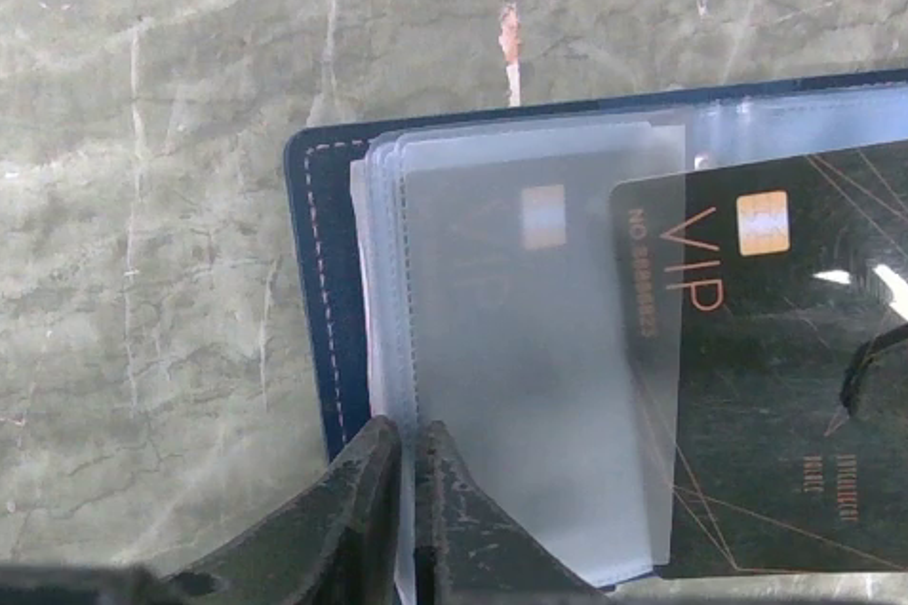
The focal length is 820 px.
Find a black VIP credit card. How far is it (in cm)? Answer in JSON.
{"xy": [775, 253], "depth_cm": 14.9}
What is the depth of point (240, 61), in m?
0.140
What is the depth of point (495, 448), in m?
0.157
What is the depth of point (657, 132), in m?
0.152
